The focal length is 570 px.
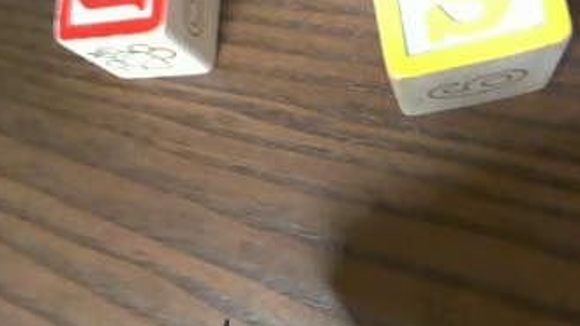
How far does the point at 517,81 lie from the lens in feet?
0.404

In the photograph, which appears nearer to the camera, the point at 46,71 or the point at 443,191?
the point at 443,191

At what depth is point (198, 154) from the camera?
15.1 centimetres

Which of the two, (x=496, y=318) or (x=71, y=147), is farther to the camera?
(x=71, y=147)

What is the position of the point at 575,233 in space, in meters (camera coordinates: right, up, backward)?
(0.057, -0.015, -0.126)

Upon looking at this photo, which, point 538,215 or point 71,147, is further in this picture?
point 71,147

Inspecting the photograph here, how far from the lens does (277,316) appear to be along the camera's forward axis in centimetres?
13.8

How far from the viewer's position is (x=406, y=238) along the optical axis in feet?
0.440

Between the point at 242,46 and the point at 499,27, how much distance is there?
67 mm

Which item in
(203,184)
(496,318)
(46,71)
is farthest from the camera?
(46,71)

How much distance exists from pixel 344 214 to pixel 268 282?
0.025 metres

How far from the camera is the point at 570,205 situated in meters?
0.127

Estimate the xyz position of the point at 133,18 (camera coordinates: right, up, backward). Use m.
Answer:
(-0.036, 0.033, -0.128)

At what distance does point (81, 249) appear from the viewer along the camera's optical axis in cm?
15.6

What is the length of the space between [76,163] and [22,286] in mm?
41

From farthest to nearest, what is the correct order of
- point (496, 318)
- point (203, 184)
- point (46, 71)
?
point (46, 71) > point (203, 184) > point (496, 318)

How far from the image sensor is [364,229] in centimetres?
13.7

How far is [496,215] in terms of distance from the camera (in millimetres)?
130

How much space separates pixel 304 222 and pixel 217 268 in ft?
0.083

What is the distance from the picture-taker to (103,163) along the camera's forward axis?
159 millimetres

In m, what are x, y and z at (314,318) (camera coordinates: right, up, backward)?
(0.005, -0.037, -0.136)

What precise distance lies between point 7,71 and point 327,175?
10.9 centimetres

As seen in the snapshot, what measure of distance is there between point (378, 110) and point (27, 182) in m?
0.104
